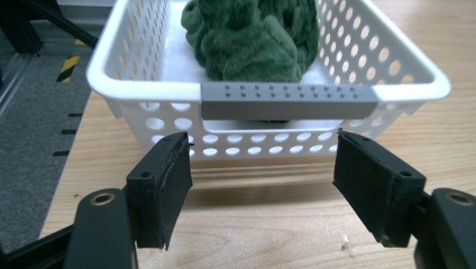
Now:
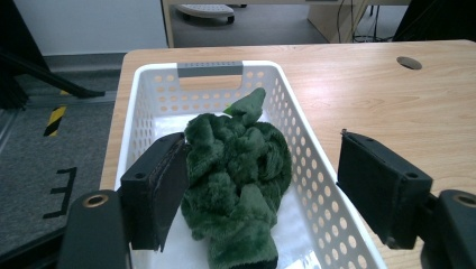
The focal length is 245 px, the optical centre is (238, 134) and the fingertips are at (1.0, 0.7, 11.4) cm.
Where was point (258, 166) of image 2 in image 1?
[284, 22]
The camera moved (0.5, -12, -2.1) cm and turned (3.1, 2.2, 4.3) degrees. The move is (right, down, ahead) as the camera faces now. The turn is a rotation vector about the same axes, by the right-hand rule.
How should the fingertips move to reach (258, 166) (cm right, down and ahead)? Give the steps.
Match in image 1: (284, 22)
Lens distortion: small
Corrected for the turn = (284, 22) rotated by (-3.1, -2.2, -4.3) degrees = (266, 36)
Shift in y = 36 - 166 = -130 px
Pixels from centre = 36 - 134 = -98 px
Depth = (focal length * move down - pixels from centre * move ahead) / shift = (245 * (-12) - (-98) * (-2.1)) / (-130) = (-2940 - 205.8) / (-130) = -3145.8 / (-130) = 24.2 cm
Right of the camera = (x - centre x) * depth / focal length = (258 - 238) * 24.2 / 245 = 2.0 cm
Down from the camera = (y - centre y) * depth / focal length = (166 - 134) * 24.2 / 245 = 3.2 cm
Offset = (right, down, depth) - fingertips = (2.0, 3.2, 24.2) - (1.0, 0.7, 11.4) = (1.0, 2.5, 12.8) cm
Would the fingertips close on that exact spot? no
